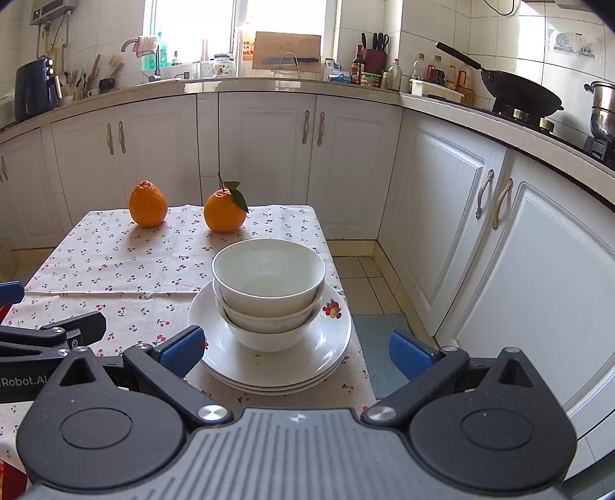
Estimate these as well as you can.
Depth of the spot at 485,298 from the viewer? [m] Format: JSON
Answer:
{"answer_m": 0.66}
Depth comparison between the spot at 529,294 and the spot at 393,241: which is farther? Format: JSON
Answer:
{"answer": "spot at 393,241"}
How far does the spot at 509,324 lie from the point of view of this shot? [m] Format: JSON
Answer:
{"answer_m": 0.56}
Depth estimate for the spot at 369,205, please. [m] Format: JSON
Answer:
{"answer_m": 1.31}
Give me the depth of the spot at 206,57. [m] Format: JSON
Answer:
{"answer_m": 1.15}
